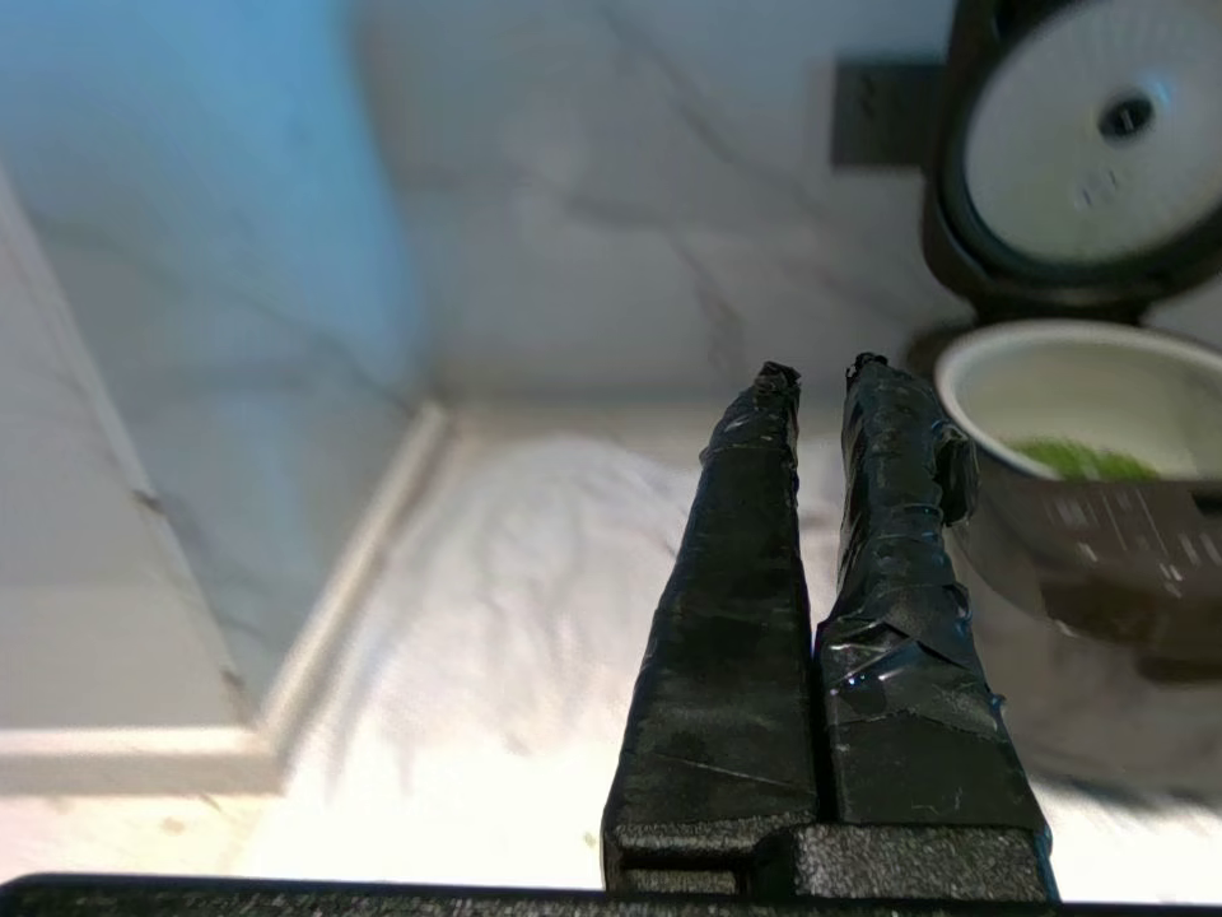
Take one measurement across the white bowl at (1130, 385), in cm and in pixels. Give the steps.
Real size ≈ 9.8 cm
Edge pixels: (1129, 455), (1131, 329)
Size in pixels = √((1131 − 1129)² + (455 − 329)²) = 126 px
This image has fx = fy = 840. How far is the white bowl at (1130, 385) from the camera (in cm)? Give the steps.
Distance = focal length × real size ÷ size in pixels = 840 × 9.8 ÷ 126 = 65.3 cm
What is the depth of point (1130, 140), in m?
0.566
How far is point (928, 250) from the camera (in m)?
0.630
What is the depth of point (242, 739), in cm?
50.7
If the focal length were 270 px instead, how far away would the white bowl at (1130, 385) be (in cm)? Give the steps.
Distance = focal length × real size ÷ size in pixels = 270 × 9.8 ÷ 126 = 21.0 cm
